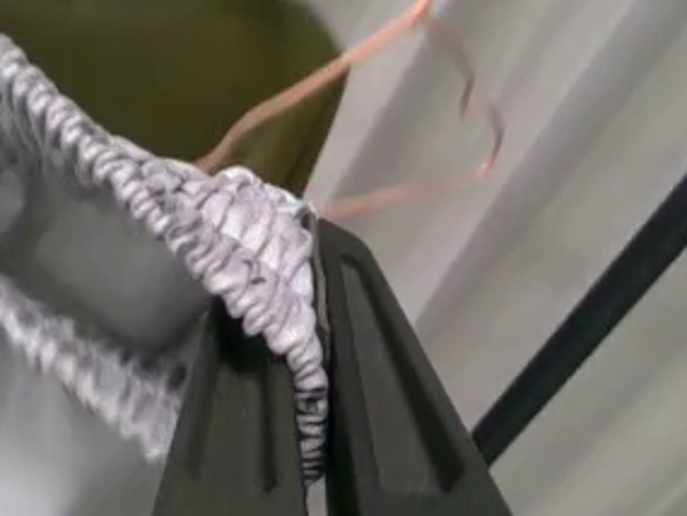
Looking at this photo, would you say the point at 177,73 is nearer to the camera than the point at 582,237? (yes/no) Yes.
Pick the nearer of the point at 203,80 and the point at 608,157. The point at 203,80 is in front.
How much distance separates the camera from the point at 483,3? The point at 483,3 sits about 94.6 cm away.
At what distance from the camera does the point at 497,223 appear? It's 104.3 cm away.
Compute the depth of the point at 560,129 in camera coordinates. Around 98.6 cm.
